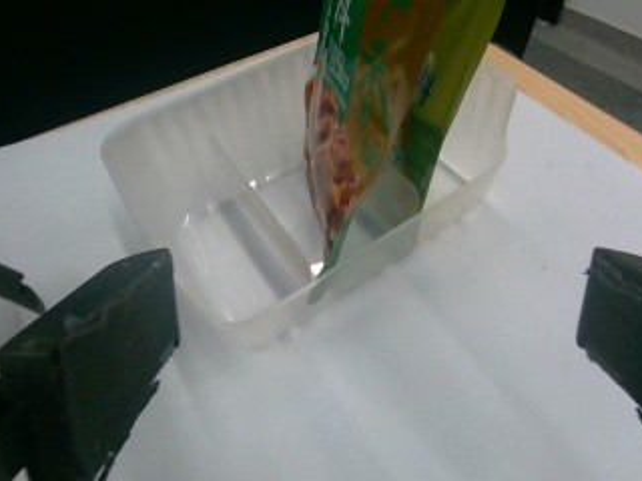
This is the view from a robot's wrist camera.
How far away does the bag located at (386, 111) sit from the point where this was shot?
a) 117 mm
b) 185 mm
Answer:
b) 185 mm
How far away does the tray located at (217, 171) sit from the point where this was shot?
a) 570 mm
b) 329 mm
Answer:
b) 329 mm
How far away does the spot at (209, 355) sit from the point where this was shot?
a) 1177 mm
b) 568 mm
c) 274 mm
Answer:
c) 274 mm
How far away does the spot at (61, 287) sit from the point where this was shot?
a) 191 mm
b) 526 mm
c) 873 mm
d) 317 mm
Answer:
d) 317 mm
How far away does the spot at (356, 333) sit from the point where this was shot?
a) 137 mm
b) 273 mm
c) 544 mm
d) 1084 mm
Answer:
b) 273 mm
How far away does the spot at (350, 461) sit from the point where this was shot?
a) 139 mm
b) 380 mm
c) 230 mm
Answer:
c) 230 mm
